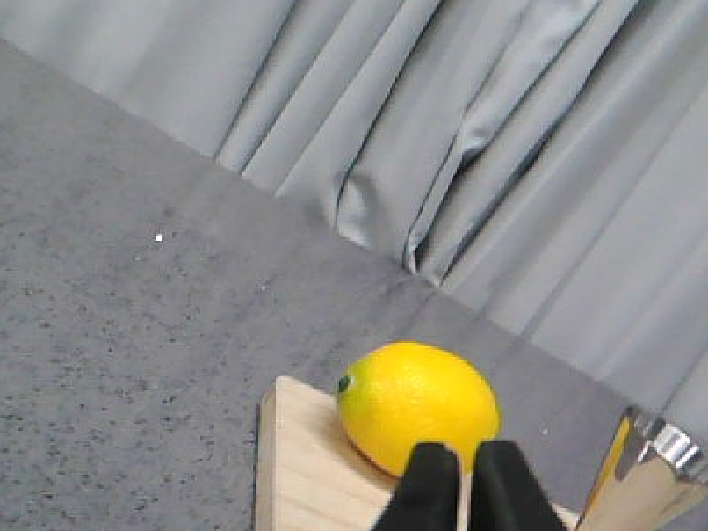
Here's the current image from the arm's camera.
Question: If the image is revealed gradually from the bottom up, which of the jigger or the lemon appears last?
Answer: the lemon

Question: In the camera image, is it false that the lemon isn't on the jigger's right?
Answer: no

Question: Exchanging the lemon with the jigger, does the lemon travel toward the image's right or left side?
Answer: right

